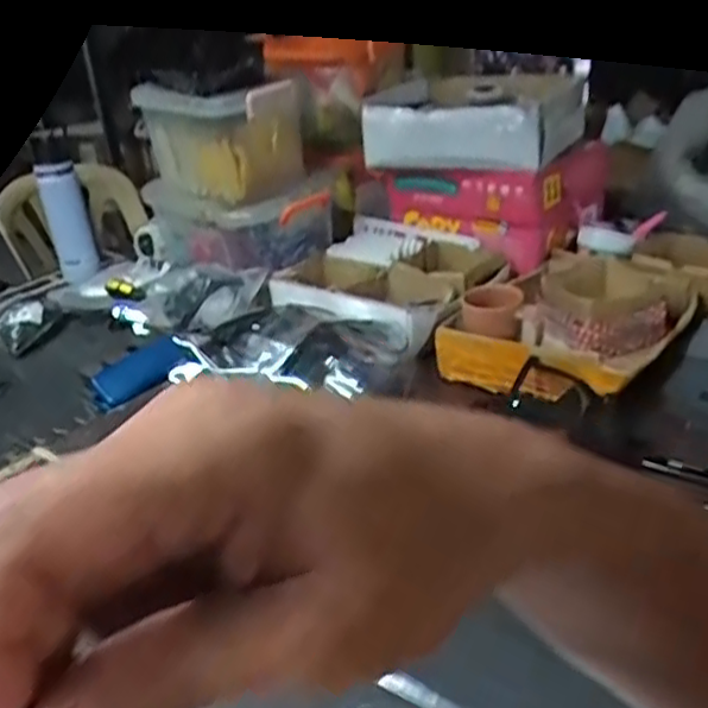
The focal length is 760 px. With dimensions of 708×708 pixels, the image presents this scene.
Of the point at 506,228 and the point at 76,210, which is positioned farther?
the point at 76,210

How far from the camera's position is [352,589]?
157 mm

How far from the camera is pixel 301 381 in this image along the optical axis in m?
0.980

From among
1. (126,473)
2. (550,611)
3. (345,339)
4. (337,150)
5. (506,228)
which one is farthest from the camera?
(337,150)

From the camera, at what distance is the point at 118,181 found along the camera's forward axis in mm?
2134

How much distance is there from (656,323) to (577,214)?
1.060 feet

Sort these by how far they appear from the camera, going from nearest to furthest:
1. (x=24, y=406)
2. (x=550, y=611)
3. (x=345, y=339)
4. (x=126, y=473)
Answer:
(x=126, y=473)
(x=550, y=611)
(x=345, y=339)
(x=24, y=406)

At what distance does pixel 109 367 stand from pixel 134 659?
40.26 inches

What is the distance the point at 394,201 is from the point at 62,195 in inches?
25.99

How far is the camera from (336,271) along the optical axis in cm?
128.9

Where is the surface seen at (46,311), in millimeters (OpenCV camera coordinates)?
(-556, -76, 1370)

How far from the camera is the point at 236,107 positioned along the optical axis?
120.7 cm

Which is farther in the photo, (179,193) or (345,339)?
(179,193)

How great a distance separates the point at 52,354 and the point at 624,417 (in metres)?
0.918

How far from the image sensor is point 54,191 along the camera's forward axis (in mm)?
1488

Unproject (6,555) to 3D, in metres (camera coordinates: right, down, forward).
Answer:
(-0.064, 0.037, 0.139)

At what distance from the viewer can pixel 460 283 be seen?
1.128m

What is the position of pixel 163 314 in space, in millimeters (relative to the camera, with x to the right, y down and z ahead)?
(-296, -62, 1173)

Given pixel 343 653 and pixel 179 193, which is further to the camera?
pixel 179 193

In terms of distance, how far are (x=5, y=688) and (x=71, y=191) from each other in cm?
152.3

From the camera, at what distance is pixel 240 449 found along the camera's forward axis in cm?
14.9

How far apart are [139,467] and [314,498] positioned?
3.5cm

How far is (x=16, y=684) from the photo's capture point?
0.483ft
